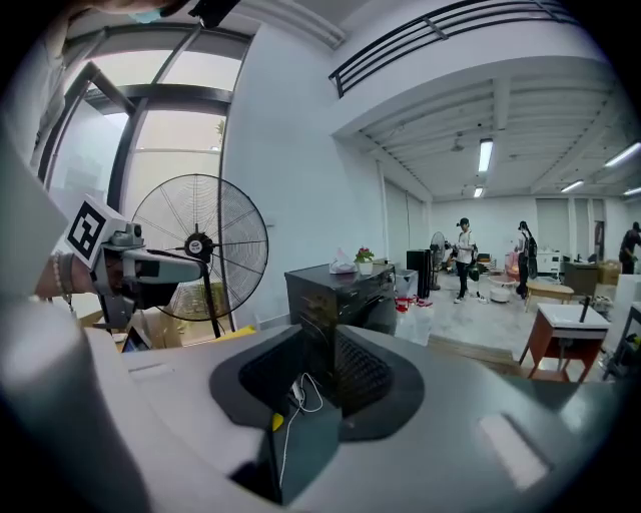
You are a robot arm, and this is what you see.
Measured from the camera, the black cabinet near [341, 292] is 63 cm away.
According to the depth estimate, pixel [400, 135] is 183 cm from the camera.
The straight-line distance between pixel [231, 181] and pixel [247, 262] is 67 cm.
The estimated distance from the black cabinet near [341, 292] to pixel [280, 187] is 107 cm.
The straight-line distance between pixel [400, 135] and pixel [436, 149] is 89 cm.
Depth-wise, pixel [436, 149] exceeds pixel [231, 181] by 101 cm.
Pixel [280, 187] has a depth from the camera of 126 cm.
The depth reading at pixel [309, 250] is 147 cm.
